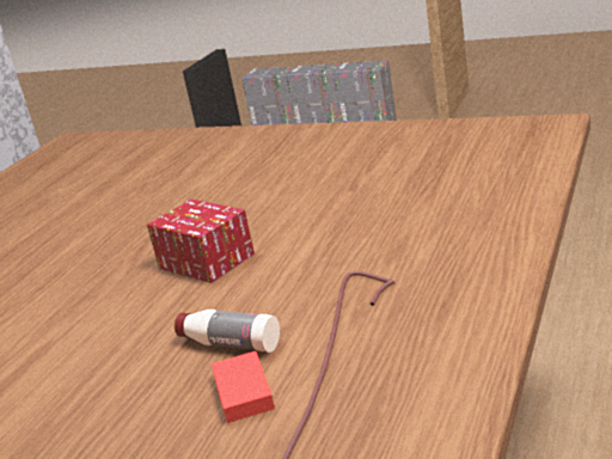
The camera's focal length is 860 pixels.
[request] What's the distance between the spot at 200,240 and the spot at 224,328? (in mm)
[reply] 188 mm
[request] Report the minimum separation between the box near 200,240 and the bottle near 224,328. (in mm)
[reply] 122 mm
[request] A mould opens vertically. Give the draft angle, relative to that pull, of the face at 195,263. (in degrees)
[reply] 0°
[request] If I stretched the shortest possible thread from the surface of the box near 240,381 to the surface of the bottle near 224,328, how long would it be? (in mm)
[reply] 13 mm
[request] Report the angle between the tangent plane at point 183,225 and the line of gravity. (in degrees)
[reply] 90°
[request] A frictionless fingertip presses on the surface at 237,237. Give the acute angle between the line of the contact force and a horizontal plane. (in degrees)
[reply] 0°
